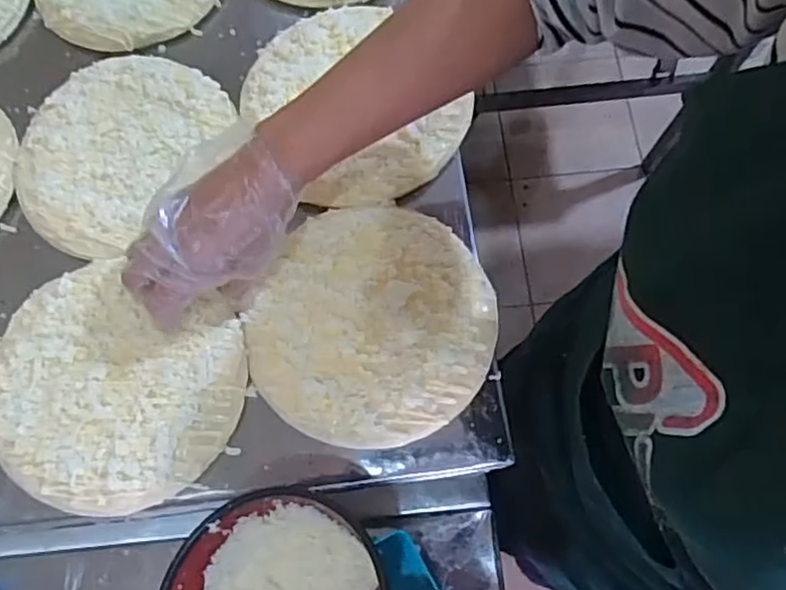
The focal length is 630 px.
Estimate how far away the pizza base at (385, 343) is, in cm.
49.7
